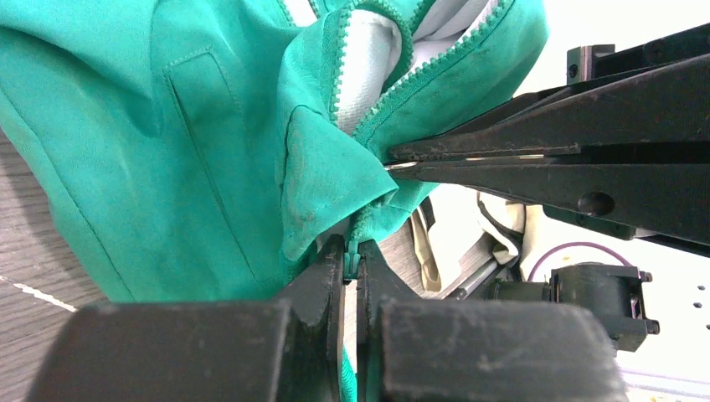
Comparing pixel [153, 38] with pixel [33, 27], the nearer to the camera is pixel [33, 27].
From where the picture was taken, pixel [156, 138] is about 0.151 m away.
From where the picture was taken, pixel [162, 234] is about 0.140 m away.
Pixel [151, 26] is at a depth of 0.128 m.
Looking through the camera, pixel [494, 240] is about 0.471 m away.
